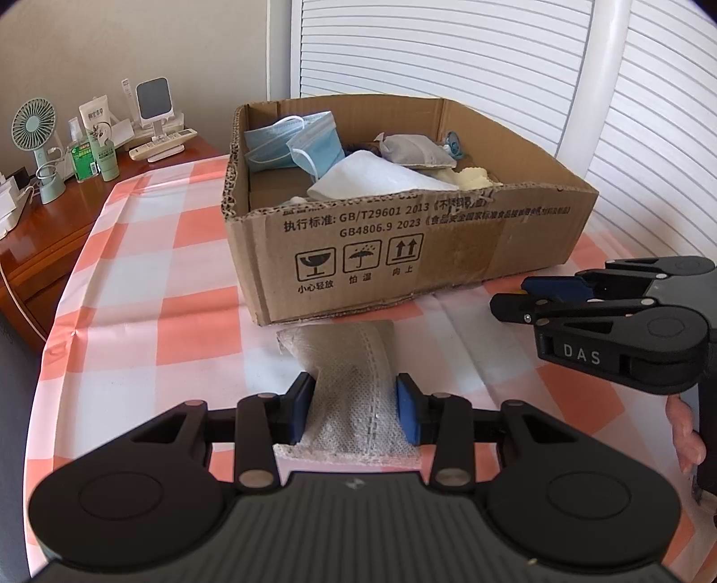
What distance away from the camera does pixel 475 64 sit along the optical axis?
423mm

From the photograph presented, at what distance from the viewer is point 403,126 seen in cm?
36.5

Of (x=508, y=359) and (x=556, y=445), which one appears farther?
(x=508, y=359)

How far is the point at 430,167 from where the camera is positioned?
27.3cm

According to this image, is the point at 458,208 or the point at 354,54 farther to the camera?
the point at 354,54

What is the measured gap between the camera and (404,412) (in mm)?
113

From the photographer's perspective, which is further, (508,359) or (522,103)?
(522,103)

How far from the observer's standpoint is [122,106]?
55.3 centimetres

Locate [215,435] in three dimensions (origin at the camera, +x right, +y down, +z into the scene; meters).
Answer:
(-0.041, 0.040, 0.086)

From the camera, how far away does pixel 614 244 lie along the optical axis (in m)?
0.28

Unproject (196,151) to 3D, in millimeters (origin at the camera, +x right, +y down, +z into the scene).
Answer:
(-286, -265, 511)

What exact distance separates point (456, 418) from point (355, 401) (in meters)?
0.06

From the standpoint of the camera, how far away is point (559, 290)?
19.1 cm

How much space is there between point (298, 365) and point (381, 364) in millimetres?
55

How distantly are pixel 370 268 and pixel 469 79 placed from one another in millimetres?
479

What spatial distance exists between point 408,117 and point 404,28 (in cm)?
31.6

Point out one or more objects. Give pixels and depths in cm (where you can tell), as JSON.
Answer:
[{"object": "tabletop", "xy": [147, 251], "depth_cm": 23.4}, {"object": "white fabric pouch", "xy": [376, 176], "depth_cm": 24.6}, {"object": "open brown cardboard box", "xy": [403, 241], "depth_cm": 17.1}, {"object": "wooden bedside cabinet", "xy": [40, 233]}, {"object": "small green desk fan", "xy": [35, 129]}, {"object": "grey mesh fabric sachet", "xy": [345, 372]}]

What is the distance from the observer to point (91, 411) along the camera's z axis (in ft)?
0.46
